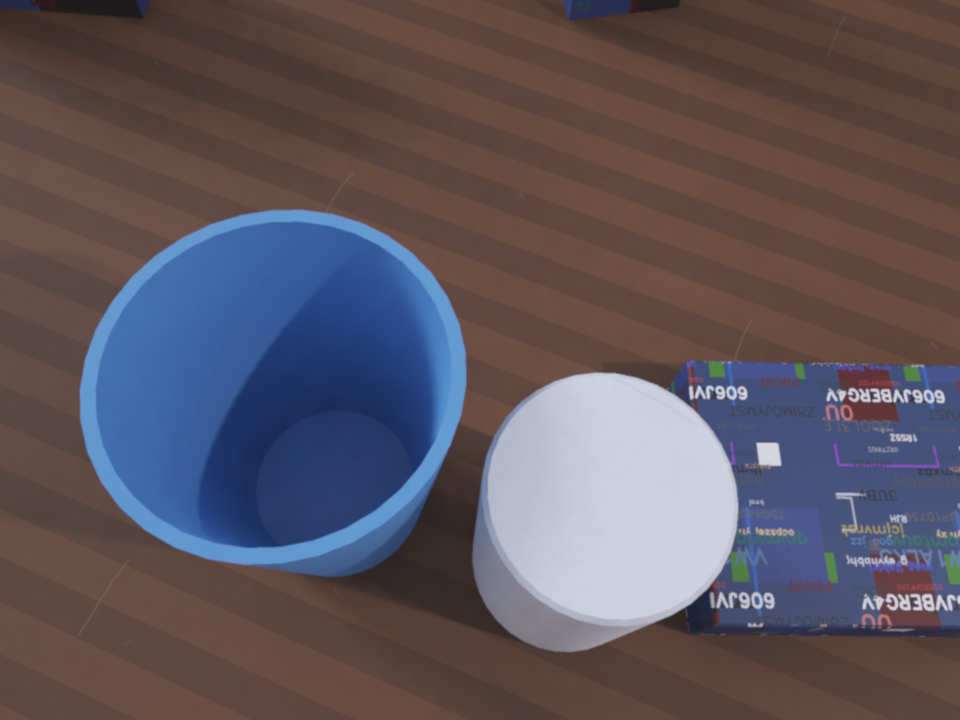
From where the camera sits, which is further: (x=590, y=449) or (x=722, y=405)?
(x=722, y=405)

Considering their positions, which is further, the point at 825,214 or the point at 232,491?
the point at 825,214

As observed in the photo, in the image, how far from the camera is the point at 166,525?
5.97 inches

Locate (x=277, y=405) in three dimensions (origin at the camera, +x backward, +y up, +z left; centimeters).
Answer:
(-24.2, -1.4, 6.0)

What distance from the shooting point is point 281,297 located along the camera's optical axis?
20.2 centimetres

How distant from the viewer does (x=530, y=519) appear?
0.167 m

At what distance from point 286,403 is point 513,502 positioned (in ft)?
0.332

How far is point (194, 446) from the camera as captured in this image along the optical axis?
20.6cm

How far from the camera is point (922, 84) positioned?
1.065ft

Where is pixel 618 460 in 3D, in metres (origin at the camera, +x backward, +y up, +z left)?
(-0.173, -0.021, -0.029)

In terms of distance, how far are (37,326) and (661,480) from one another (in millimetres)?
214

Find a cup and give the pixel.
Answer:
[276,393]

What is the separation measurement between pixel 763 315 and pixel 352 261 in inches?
6.24

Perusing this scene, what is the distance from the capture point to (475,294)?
281mm

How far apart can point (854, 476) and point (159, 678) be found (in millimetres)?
205

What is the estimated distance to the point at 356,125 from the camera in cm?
30.7

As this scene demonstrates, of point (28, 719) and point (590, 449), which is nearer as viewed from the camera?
point (590, 449)

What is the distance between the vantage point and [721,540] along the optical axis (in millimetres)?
167
